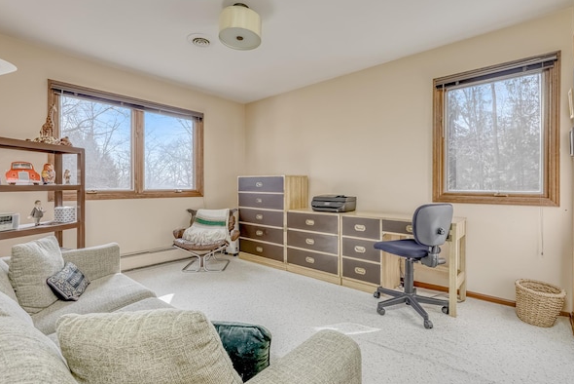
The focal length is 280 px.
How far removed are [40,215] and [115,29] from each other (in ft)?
6.06

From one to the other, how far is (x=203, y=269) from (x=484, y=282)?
3166mm

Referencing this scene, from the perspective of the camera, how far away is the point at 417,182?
3118mm

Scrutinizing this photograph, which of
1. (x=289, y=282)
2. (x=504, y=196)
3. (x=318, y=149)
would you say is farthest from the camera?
(x=318, y=149)

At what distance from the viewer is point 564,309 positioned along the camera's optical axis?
7.71 feet

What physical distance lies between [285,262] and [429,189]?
1969 mm

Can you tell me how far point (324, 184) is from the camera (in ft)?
13.0

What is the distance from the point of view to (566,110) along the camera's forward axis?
2.32m

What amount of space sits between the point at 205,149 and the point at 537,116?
4023 millimetres

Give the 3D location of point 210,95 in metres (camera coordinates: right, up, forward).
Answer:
(-1.21, 1.53, 4.50)

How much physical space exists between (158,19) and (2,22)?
139 centimetres

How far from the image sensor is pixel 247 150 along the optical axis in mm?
5044

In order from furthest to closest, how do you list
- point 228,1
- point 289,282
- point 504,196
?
point 289,282
point 504,196
point 228,1

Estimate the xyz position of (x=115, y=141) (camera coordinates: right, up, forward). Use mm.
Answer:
(-2177, 636, 3614)

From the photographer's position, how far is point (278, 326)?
228 centimetres

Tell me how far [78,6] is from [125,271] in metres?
2.85

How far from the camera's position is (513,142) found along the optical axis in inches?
103

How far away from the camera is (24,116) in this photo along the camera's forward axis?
287 centimetres

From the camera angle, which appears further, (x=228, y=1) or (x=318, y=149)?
(x=318, y=149)

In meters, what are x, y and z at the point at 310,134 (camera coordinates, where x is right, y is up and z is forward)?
(0.35, 0.82, 4.10)

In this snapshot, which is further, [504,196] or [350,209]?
[350,209]

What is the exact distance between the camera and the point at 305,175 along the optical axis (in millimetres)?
4130

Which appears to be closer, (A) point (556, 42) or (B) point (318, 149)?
(A) point (556, 42)
